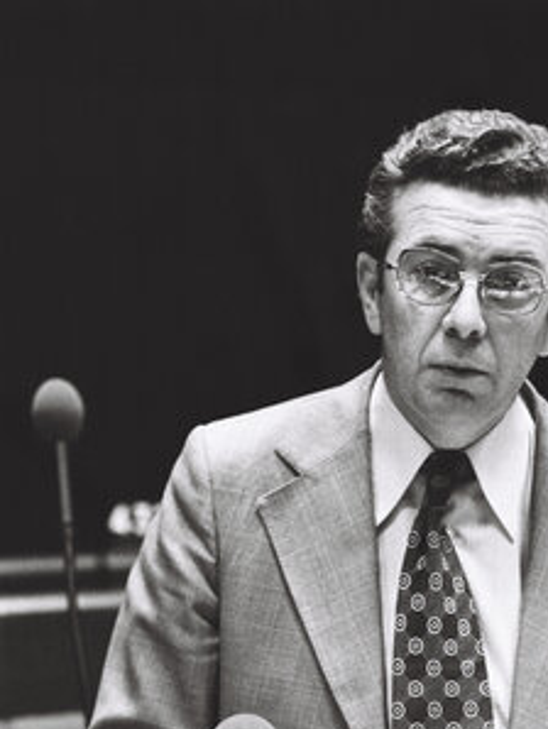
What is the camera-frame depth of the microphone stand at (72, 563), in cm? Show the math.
Edge pixels: (60, 439), (85, 721)
True size parallel to the image plane: about 28.7 cm
Size in pixels = sqrt((85 - 60)^2 + (721 - 439)^2) = 283 px
Focal length: about 5310 px
Distance from the camera = focal length * true size / size in pixels = 5310 * 28.7 / 283 = 538.5 cm
